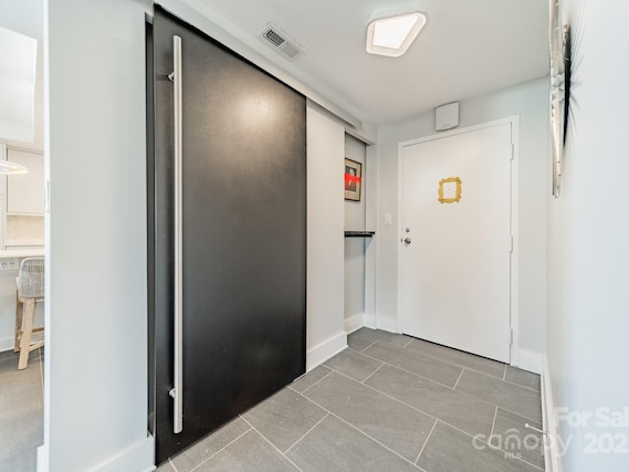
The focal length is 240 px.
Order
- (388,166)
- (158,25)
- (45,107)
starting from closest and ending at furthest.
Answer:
(45,107) < (158,25) < (388,166)

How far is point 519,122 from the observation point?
80.3 inches

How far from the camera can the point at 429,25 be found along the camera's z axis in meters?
1.45

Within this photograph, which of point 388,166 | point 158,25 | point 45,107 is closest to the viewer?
point 45,107

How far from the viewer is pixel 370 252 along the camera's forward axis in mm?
2906

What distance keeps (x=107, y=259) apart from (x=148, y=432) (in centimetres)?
86

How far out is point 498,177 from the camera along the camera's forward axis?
7.00 ft

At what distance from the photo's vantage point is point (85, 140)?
101cm

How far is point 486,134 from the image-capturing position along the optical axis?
218 cm

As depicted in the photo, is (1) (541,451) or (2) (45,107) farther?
(1) (541,451)

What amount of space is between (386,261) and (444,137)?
140cm

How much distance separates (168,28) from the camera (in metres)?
1.15

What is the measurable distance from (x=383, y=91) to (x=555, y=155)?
5.12 feet

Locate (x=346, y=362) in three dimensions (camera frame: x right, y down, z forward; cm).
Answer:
(28, 110, 211)

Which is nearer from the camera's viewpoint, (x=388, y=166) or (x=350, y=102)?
(x=350, y=102)

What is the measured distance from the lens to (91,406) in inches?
40.2

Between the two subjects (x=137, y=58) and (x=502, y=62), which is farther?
(x=502, y=62)

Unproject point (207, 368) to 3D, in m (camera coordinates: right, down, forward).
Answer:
(-0.58, 0.72, 1.31)

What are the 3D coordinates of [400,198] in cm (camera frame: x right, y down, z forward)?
(95, -42, 267)

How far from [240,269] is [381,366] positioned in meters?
1.47

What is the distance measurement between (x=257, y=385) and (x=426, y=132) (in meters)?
2.71

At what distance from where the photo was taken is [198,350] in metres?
1.27

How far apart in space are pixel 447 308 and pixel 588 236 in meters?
2.06
